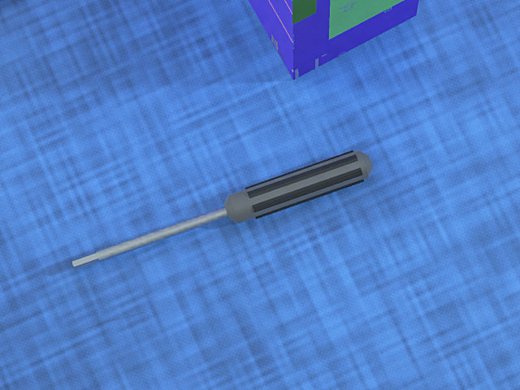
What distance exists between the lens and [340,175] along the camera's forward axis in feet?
2.97

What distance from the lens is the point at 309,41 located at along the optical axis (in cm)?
88.6

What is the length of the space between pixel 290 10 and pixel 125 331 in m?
0.15

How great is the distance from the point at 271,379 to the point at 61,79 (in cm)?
14.7

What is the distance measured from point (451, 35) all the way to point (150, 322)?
0.544 feet

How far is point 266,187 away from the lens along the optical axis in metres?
0.91

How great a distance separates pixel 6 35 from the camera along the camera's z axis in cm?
93.3

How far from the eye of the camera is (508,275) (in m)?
0.91

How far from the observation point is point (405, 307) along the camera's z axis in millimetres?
905

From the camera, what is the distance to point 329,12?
865mm

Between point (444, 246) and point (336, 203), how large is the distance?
45 mm

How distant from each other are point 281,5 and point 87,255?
129 millimetres

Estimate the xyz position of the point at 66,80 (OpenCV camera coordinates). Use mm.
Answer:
(-77, -46, 929)

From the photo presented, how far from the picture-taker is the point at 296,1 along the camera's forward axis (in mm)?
830

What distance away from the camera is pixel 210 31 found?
93.2 cm

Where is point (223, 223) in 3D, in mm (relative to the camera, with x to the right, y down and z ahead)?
(-14, 11, 914)

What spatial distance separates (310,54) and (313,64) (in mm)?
15

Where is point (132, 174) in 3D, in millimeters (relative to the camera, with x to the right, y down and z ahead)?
(-50, -8, 919)
